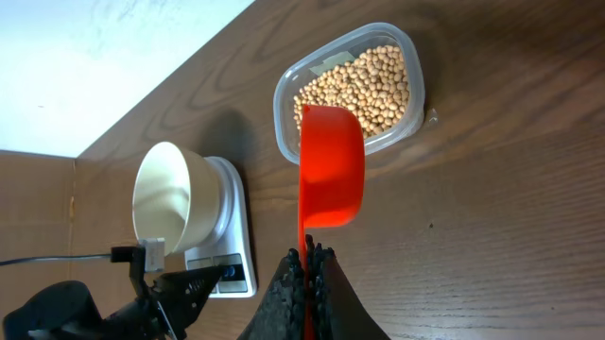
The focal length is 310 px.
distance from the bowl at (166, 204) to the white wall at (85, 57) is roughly 34 centimetres
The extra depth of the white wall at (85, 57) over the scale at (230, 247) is 13 centimetres.
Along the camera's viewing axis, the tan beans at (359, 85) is 30 centimetres out.
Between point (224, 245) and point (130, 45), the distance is 42 centimetres.
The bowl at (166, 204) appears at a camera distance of 51 centimetres.
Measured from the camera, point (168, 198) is 51 centimetres away.
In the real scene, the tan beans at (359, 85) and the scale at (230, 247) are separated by 30 centimetres, point to point.
